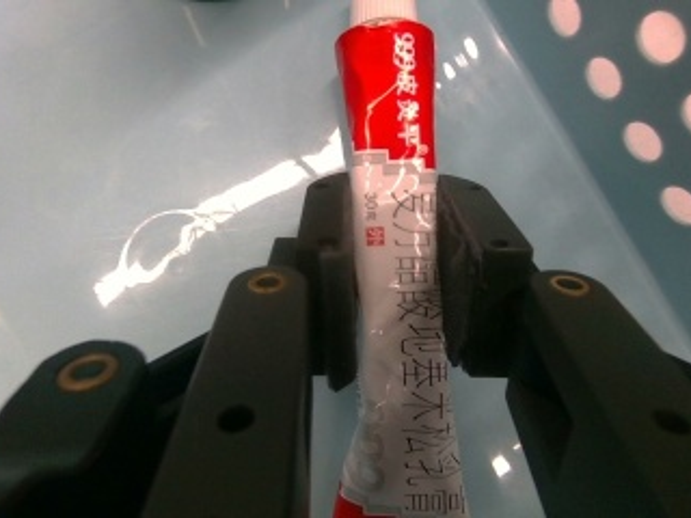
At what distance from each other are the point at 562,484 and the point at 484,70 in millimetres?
90

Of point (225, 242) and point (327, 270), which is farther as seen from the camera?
point (225, 242)

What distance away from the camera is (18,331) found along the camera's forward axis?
111mm

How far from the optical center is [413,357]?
0.09 m

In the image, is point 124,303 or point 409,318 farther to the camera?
point 124,303

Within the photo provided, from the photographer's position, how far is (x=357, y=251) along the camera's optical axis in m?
0.09

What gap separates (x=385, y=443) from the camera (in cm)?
8.9

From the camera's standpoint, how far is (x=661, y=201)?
0.09 metres

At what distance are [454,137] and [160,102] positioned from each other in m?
0.07

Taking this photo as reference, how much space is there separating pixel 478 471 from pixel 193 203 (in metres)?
0.09

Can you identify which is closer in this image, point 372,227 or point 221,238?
point 372,227

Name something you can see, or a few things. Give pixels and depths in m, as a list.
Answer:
- red-and-white tube (391, 216): 0.086 m

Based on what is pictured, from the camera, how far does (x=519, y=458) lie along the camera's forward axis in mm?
110

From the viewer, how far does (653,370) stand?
60 millimetres

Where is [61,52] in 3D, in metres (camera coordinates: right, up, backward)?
(-0.066, 0.048, -0.111)

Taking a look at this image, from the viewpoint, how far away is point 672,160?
0.09m

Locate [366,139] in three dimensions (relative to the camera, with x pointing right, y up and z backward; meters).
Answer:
(0.004, 0.022, -0.086)

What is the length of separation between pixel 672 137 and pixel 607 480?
64mm
